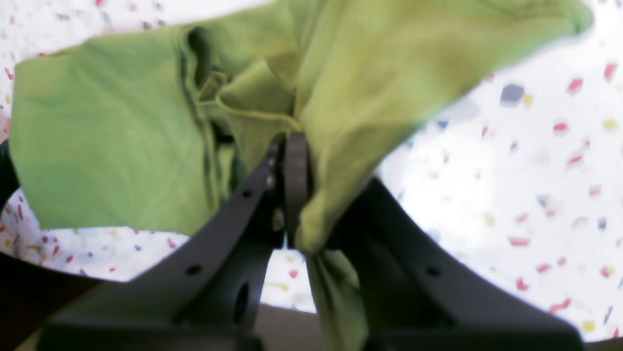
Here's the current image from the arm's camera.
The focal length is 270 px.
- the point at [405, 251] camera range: 6.4cm
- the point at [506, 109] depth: 16.8cm
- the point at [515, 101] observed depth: 16.5cm
